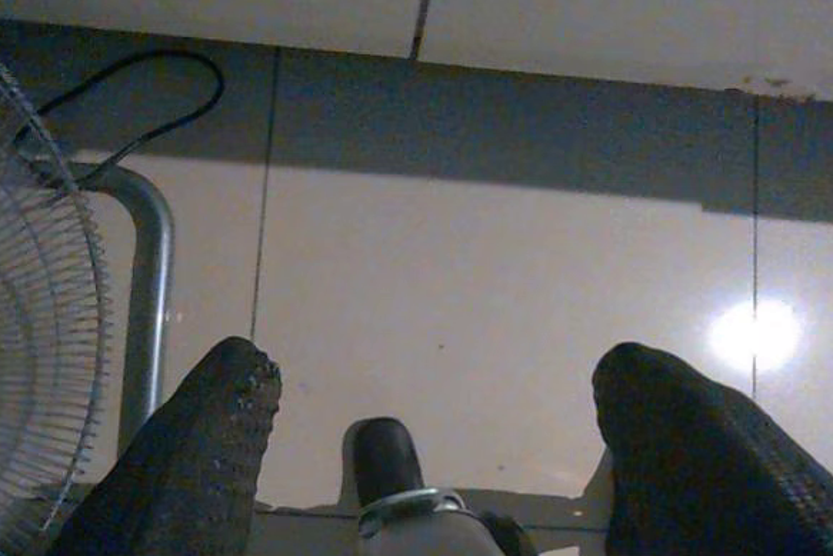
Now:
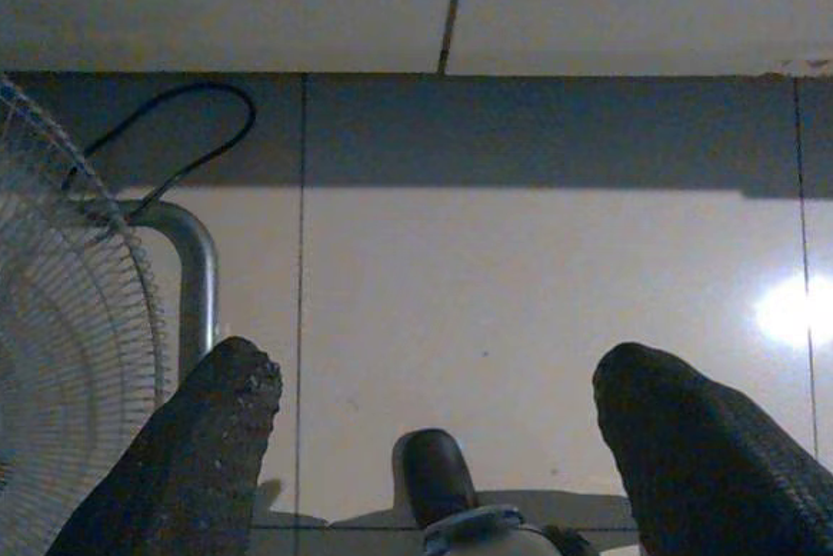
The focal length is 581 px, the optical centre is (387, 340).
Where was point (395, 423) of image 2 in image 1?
[347, 410]
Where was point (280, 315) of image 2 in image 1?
[236, 293]
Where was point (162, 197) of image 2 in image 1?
[119, 163]
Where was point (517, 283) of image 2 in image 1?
[478, 278]
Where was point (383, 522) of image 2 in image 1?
[327, 509]
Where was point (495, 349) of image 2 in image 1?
[451, 342]
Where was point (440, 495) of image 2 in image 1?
[387, 484]
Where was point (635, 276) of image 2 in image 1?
[593, 279]
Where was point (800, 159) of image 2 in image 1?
[757, 177]
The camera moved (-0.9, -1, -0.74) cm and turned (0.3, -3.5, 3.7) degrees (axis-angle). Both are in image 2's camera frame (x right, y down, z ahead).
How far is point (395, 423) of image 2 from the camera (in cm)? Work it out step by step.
In image 1: (347, 410)
Lens distortion: small
With the camera's turn undone = (347, 410) rotated by (-0.3, 3.5, -3.7) degrees = (387, 414)
Parallax in y = 414 − 423 = -9 px, too small to triangulate
Estimated depth ≈ 63.8 cm
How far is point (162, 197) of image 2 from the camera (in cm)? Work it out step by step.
In image 1: (119, 163)
Lens distortion: small
With the camera's turn undone = (119, 163) rotated by (-0.3, 3.5, -3.7) degrees = (151, 187)
Parallax in x = 151 − 162 = -11 px
Pixels from centre = 151 − 387 = -236 px
Depth = (focal length × move right − pixels from centre × move ahead) / parallax = (581 × (-0.9) − (-236) × (-0.74)) / (-11) = (-522.9 − 174.64) / (-11) = -697.54 / (-11) = 63.4 cm
